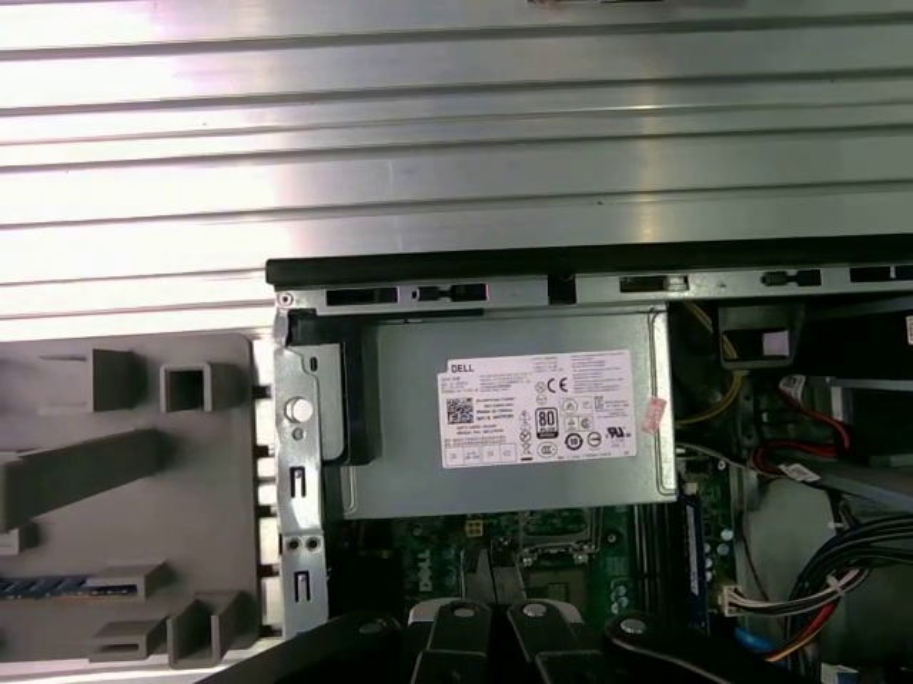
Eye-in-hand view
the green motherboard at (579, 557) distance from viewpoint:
36.0 cm
